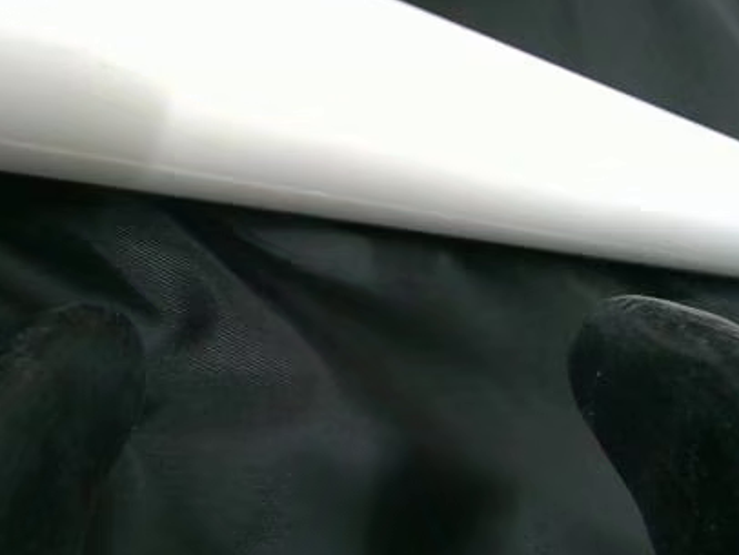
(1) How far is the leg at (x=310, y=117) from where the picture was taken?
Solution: around 9.8 centimeters
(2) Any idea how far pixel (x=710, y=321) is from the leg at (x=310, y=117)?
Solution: around 5.3 centimeters
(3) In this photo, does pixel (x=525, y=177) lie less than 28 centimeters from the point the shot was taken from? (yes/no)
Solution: yes
